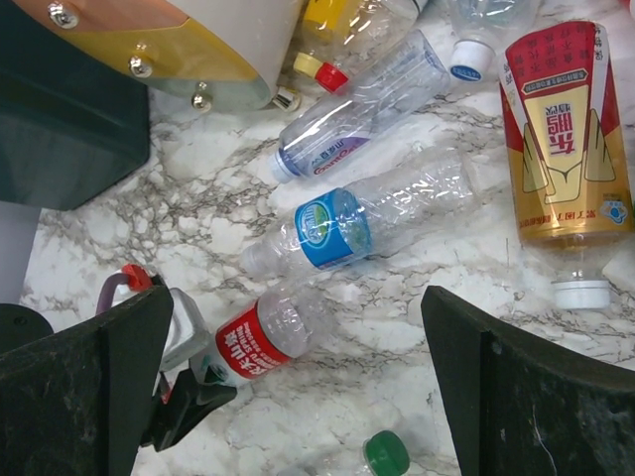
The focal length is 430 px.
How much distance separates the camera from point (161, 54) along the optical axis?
1.228 ft

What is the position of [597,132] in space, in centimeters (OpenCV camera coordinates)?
(16.8, -6.3, 25.7)

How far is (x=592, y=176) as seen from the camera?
25.3cm

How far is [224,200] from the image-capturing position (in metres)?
0.502

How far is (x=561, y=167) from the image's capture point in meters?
0.261

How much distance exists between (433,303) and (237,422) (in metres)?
0.359

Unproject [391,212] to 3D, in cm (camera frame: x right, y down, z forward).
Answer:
(6.2, -2.1, 36.2)

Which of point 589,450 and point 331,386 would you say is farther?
point 331,386

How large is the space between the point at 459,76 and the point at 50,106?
0.428 meters

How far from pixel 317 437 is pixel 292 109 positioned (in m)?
0.331

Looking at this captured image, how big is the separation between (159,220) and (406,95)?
0.354 metres

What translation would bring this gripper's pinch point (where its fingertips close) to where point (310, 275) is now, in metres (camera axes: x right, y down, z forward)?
(0.001, 0.016, 0.262)

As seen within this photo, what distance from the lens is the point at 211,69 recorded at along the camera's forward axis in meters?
0.377

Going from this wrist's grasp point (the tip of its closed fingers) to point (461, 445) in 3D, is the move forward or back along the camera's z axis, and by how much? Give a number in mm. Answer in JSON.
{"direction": "back", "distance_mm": 36}

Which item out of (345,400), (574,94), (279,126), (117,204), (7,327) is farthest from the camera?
(117,204)

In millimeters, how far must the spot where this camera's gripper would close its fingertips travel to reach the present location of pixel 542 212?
190

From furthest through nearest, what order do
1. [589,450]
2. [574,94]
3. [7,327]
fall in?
[574,94] > [7,327] > [589,450]

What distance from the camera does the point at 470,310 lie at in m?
0.115

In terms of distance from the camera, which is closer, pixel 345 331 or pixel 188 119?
pixel 345 331

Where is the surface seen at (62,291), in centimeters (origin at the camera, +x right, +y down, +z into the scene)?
(-39.3, 8.2, 65.2)

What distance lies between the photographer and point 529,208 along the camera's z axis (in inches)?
10.81

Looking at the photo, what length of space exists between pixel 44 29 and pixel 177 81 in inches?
7.26

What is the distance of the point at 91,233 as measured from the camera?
63.6cm

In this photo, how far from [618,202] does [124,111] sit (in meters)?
0.555

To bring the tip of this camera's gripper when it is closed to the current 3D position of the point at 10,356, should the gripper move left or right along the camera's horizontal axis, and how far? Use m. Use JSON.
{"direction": "left", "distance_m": 0.053}

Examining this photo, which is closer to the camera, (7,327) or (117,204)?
(7,327)

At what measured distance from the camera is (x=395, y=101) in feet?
1.244
